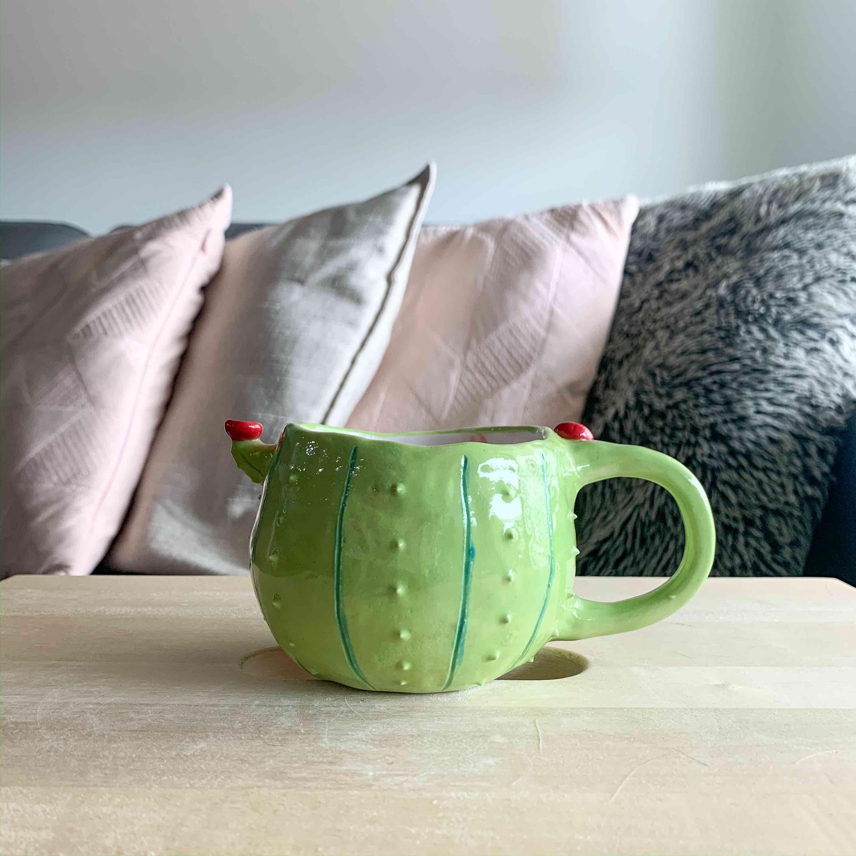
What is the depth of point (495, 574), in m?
0.35
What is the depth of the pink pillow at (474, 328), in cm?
103.7
